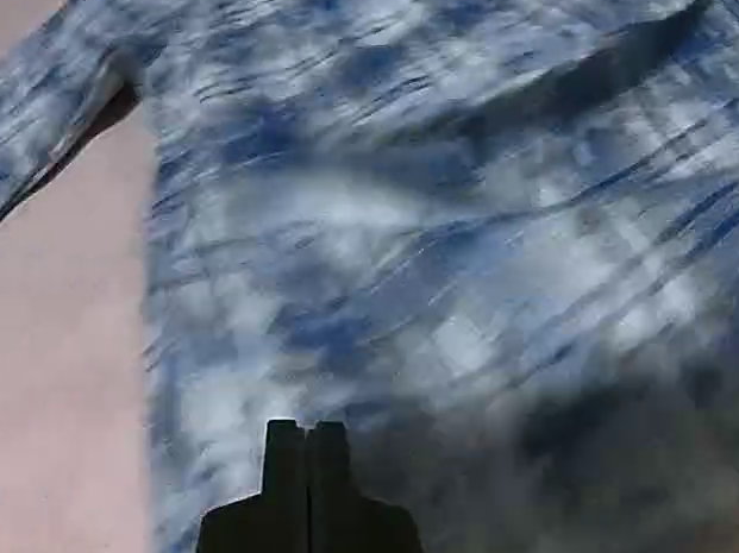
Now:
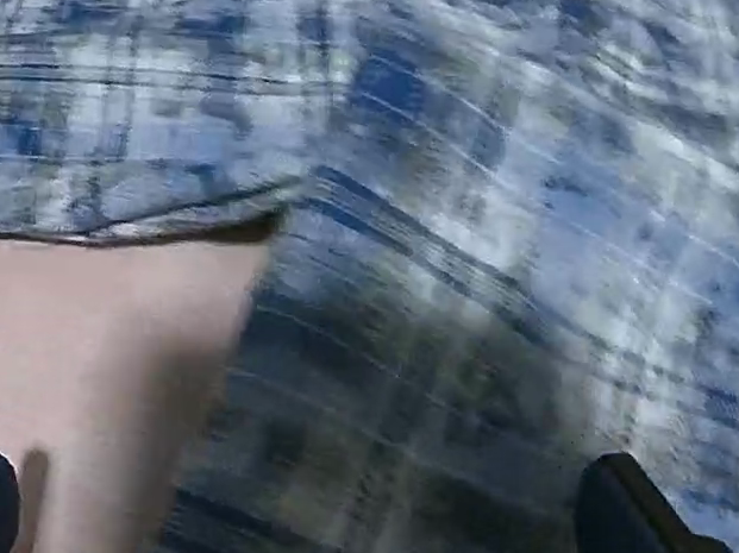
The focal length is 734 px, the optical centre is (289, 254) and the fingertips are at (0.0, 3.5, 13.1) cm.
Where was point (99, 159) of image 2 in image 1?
[35, 152]
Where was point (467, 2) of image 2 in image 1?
out of view
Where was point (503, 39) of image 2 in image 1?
out of view
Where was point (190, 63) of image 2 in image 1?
[48, 95]
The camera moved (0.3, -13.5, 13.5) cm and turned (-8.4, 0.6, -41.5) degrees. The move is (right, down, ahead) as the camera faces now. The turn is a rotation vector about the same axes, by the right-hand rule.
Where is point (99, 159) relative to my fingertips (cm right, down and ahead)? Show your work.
Match in image 1: (35, 152)
Lens distortion: too large to triangulate
Estimated depth ~ 17.3 cm
Right of the camera = (x - centre x) * depth / focal length = (99 - 289) * 17.3 / 734 = -4.5 cm
Down from the camera = (y - centre y) * depth / focal length = (159 - 254) * 17.3 / 734 = -2.2 cm
Offset = (right, down, depth) - fingertips = (-4.5, -2.2, 17.3) - (0.0, 3.5, 13.1) = (-4.5, -5.7, 4.2) cm
Would closing now pinch that exact spot? no
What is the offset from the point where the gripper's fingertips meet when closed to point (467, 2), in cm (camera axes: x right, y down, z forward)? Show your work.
Match in image 1: out of view, so can't triangulate
Estimated depth ~ 23.4 cm
Right of the camera ~ 6.0 cm
Down from the camera ~ -8.6 cm
Offset = (right, down, depth) - fingertips = (6.0, -8.6, 23.4) - (0.0, 3.5, 13.1) = (6.0, -12.1, 10.3) cm
Would closing now pinch that exact spot? no
